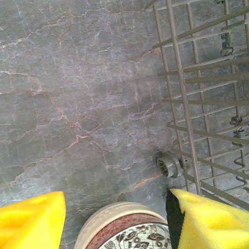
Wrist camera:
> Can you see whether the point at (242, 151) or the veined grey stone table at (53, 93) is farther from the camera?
Farther: the point at (242, 151)
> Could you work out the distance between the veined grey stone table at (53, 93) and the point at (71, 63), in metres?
About 0.040 m apart.
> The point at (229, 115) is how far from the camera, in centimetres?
32.9 cm, roughly.
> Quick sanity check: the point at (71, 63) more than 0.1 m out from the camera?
Yes
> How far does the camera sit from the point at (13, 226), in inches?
Depth: 2.8 in.
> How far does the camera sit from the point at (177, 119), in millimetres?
274 mm or so.
